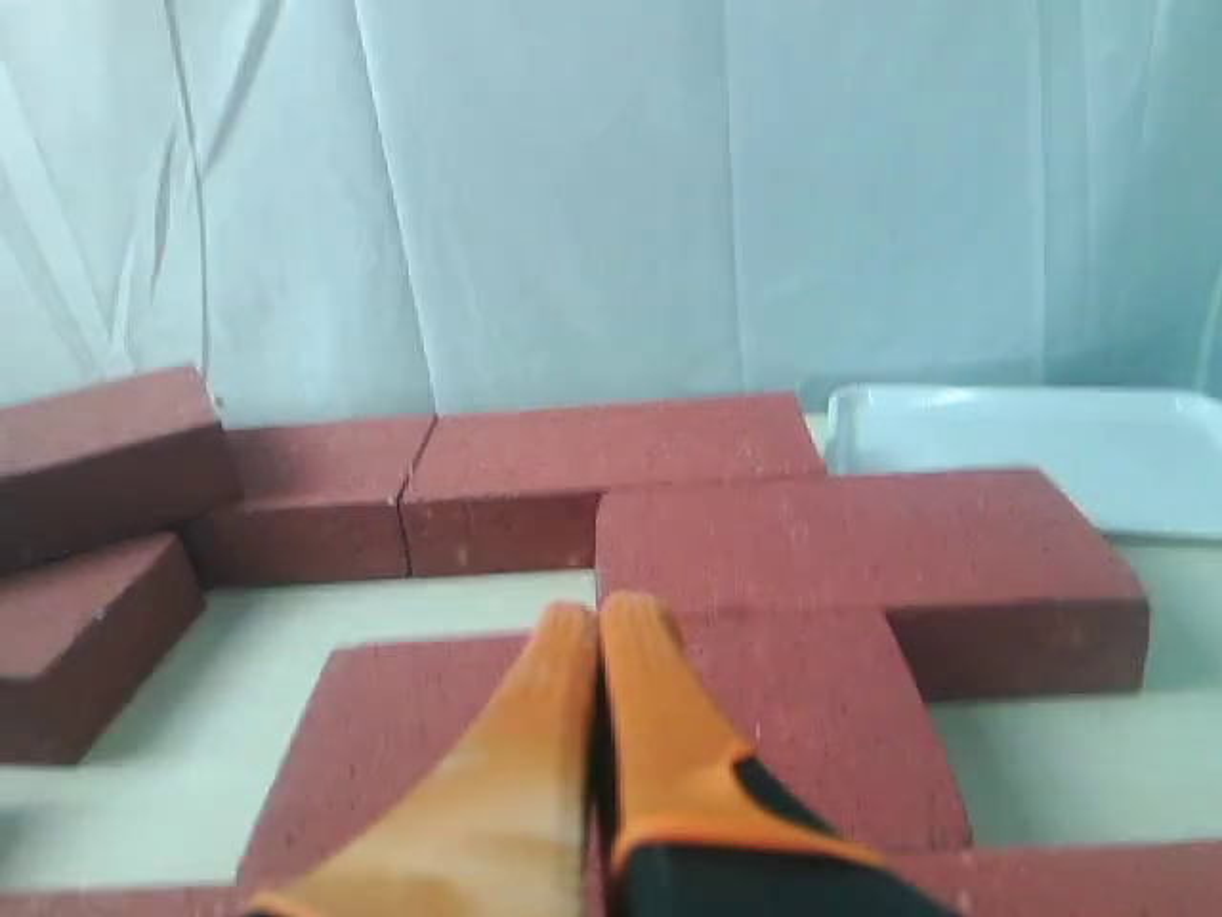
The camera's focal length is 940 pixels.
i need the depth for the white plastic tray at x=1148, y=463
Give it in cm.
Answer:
59.5 cm.
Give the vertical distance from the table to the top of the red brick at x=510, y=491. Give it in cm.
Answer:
5.2 cm.
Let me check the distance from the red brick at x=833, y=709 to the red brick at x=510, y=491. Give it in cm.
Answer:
23.0 cm.
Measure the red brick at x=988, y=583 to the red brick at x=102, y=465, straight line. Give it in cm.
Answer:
44.0 cm.
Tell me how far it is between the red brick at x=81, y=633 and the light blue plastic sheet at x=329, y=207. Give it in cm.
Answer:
36.8 cm.
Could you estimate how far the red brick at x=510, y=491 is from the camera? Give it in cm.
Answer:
52.1 cm.
